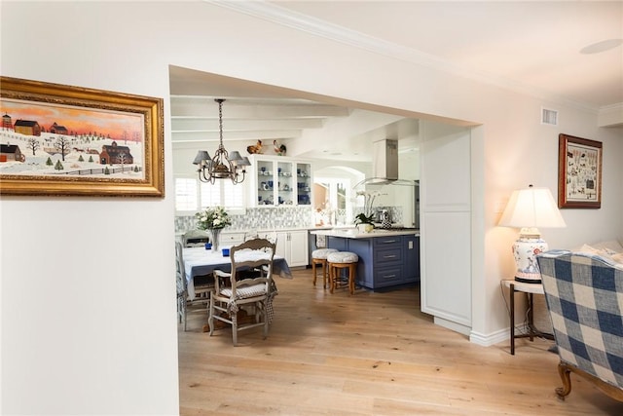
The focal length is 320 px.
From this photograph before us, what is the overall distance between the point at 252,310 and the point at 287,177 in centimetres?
354

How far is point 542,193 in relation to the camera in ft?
9.38

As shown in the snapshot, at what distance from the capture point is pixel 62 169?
1445 mm

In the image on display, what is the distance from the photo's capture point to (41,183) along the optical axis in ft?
4.60

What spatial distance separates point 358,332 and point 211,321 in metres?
1.55

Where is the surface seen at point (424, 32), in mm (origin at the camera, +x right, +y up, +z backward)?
(787, 1217, -2254)

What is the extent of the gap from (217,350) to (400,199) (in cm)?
581

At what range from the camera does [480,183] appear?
3.00 metres

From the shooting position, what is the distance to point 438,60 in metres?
2.66

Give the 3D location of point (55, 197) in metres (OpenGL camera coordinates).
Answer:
(-1.13, 0.05, -1.44)

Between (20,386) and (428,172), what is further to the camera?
(428,172)

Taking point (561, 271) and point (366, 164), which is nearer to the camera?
point (561, 271)

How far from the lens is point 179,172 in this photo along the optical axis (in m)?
6.34

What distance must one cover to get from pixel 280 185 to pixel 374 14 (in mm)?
5136

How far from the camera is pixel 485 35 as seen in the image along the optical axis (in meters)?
2.30

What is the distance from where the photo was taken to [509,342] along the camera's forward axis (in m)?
3.11

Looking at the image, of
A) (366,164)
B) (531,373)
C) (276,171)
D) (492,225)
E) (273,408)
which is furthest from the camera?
(366,164)

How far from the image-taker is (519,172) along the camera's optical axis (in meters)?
3.27

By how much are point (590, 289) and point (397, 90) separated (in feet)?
5.76

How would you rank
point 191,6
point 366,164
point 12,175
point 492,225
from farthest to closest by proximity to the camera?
point 366,164
point 492,225
point 191,6
point 12,175

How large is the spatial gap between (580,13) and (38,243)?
3245mm

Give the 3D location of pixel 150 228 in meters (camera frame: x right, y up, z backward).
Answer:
(-0.81, -0.10, -1.64)

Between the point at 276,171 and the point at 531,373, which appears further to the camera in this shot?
the point at 276,171
